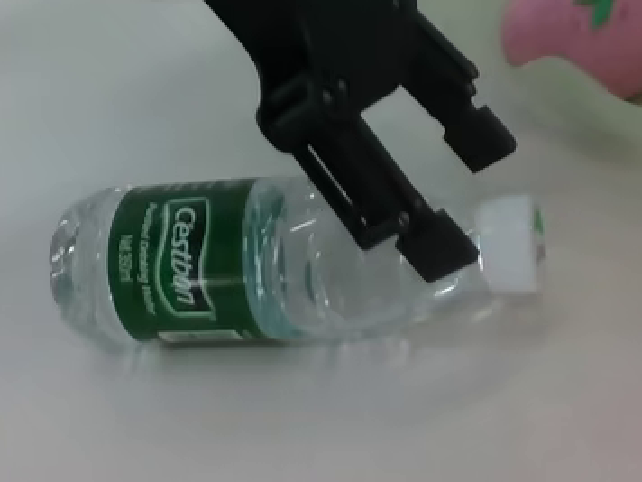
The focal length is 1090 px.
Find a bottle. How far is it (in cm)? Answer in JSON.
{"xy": [224, 260], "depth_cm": 38.5}
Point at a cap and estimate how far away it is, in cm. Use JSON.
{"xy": [507, 224], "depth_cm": 36.6}
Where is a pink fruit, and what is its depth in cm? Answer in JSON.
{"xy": [588, 9], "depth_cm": 44.7}
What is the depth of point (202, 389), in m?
0.41
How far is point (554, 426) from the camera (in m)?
0.34
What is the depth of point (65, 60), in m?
0.70
